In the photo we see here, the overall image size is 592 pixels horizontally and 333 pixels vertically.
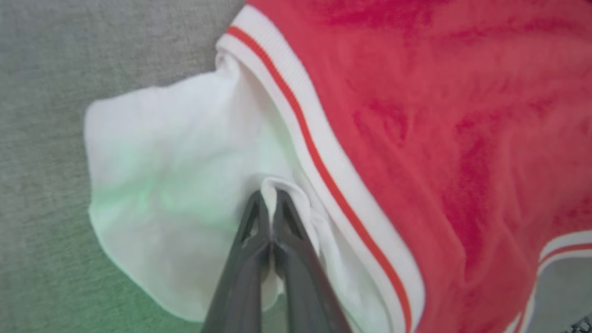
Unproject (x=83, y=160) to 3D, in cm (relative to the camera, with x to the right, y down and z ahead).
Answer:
(-7.0, -0.2, 8.3)

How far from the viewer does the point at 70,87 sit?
3.30 inches

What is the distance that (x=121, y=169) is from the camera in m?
0.081

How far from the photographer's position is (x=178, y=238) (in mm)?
87

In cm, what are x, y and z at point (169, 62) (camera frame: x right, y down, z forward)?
(-4.6, -3.8, 9.4)

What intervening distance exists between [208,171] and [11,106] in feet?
0.227

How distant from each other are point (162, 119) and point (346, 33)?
0.075m

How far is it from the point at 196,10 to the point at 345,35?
0.058 meters

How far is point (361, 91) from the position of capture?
0.106 m

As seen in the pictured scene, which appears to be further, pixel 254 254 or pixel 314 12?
pixel 314 12

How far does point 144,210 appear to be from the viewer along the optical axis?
0.085 m

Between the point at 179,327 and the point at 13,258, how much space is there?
0.189ft

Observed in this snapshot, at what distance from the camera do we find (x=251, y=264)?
0.223ft

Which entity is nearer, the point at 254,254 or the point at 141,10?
the point at 254,254

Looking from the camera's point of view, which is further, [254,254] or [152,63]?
[152,63]

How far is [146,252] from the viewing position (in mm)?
85

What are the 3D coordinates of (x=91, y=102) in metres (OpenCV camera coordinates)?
(-0.070, -0.022, 0.085)

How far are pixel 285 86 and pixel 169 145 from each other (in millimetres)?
42

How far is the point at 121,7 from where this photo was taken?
0.091 meters

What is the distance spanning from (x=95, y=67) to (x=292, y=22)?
71mm

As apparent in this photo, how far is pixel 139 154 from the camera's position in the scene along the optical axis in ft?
0.270
